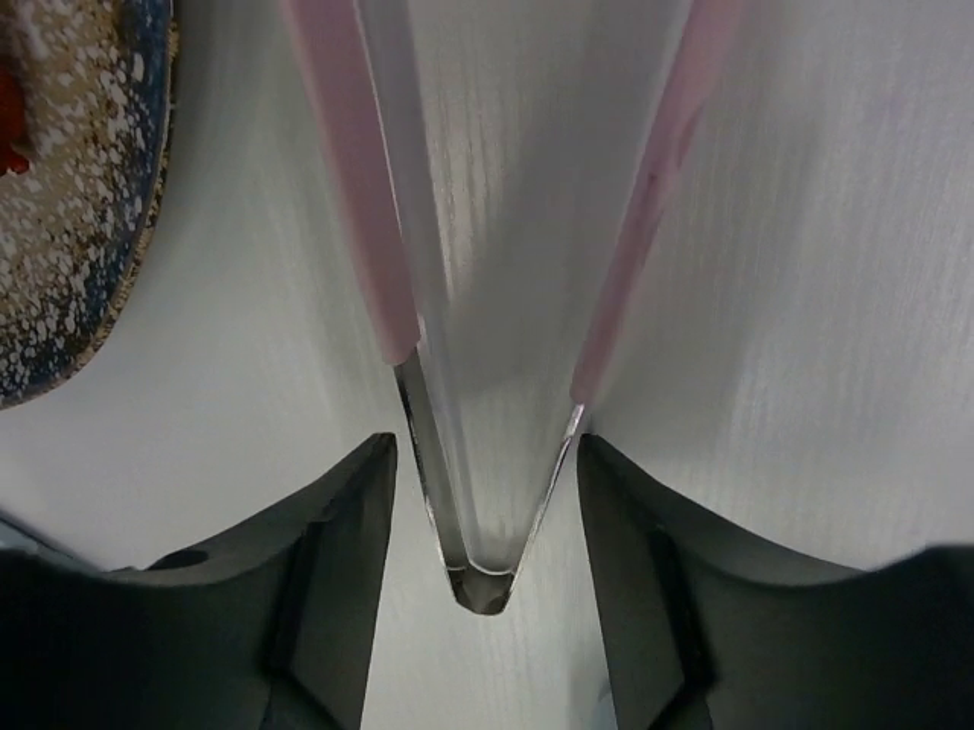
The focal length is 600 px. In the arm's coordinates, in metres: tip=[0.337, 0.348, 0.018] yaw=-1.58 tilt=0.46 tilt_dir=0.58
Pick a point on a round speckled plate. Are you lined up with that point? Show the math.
Round speckled plate: at (89, 60)
Spot straight below the gripper: (492, 435)
Error right in the image ~ -0.081 m
Error up in the image ~ 0.087 m
Image right, in the arm's axes = (cos(yaw), sin(yaw)) = (cos(-1.58), sin(-1.58)) = (-0.009, -1.000)
Image up, in the arm's axes = (-sin(yaw), cos(yaw)) = (1.000, -0.009)
Move = error right * image right + error up * image up = -0.081 * (-0.009, -1.000) + 0.087 * (1.000, -0.009) = (0.088, 0.080) m
Target = tip + move = (0.337, 0.348) + (0.088, 0.080) = (0.425, 0.428) m
Length of the move = sqrt(0.088**2 + 0.080**2) = 0.119 m
Lined up (within 0.02 m)? 0.119 >= 0.02, so no
